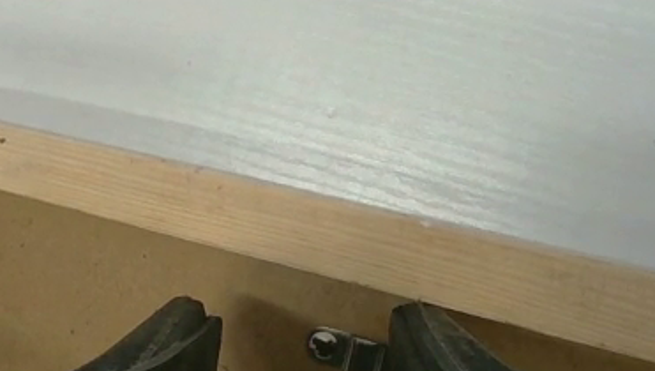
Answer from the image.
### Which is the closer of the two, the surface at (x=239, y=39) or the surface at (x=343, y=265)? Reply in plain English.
For the surface at (x=239, y=39) versus the surface at (x=343, y=265), closer to the camera is the surface at (x=343, y=265).

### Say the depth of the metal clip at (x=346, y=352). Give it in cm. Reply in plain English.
The depth of the metal clip at (x=346, y=352) is 15.2 cm.

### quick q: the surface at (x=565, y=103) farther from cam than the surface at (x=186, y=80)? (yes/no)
no

